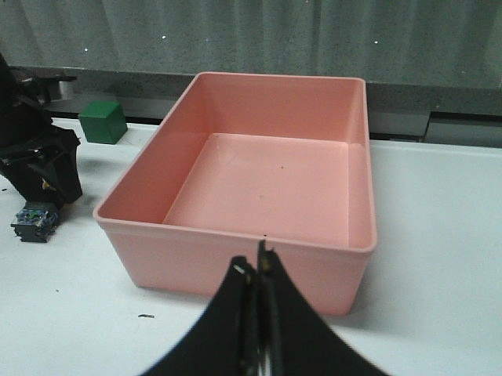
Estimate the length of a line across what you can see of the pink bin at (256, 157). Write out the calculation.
True size ≈ 23.9 cm
Opposite edges: (114, 187), (372, 197)
Apparent size = √((372 - 114)² + (197 - 187)²) = 258 px
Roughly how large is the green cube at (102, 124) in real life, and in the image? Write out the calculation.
True size ≈ 6.6 cm
Opposite edges: (102, 101), (102, 142)
Apparent size = 142 - 101 = 41 px
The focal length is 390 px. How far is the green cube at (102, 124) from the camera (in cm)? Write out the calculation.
Depth = focal length · true size / apparent size = 390 · 6.6 / 41 = 62.8 cm
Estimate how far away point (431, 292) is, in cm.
38.2
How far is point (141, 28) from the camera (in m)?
0.769
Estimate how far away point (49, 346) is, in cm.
35.3
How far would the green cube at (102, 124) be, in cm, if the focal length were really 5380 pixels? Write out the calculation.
Depth = focal length · true size / apparent size = 5380 · 6.6 / 41 = 866.0 cm
